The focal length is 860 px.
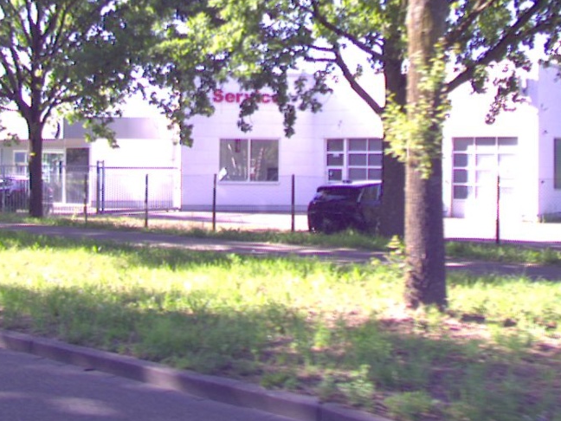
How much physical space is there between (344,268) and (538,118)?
25843 millimetres

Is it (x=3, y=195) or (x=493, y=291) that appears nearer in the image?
(x=493, y=291)

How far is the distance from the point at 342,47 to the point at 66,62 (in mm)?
9976

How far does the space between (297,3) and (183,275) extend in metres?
5.82

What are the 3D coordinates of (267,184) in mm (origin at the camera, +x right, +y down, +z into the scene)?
(-660, -1207, 41113)

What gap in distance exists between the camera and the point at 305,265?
11.9 m

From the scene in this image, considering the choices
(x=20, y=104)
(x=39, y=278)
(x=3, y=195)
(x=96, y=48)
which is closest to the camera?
(x=39, y=278)

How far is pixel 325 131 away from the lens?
135ft

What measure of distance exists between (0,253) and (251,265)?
433 centimetres

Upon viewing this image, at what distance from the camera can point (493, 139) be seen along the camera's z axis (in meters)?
36.6

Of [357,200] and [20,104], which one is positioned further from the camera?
[20,104]

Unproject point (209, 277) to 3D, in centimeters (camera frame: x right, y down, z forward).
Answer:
(-91, 80, 1086)

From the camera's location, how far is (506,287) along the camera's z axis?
9893 mm

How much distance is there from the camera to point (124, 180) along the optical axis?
1734 inches

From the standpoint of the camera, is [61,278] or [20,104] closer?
[61,278]

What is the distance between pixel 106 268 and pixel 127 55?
8380 millimetres

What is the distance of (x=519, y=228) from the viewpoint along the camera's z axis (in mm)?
33510

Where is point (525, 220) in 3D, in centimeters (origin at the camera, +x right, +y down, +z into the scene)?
(990, 34, 3576)

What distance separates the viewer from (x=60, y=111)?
29.8 meters

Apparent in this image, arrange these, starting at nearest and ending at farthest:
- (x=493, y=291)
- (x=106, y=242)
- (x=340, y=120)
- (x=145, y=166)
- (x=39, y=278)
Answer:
(x=493, y=291), (x=39, y=278), (x=106, y=242), (x=340, y=120), (x=145, y=166)

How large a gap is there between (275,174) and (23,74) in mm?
23173

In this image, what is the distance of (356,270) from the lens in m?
11.3

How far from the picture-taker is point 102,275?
11.5 m
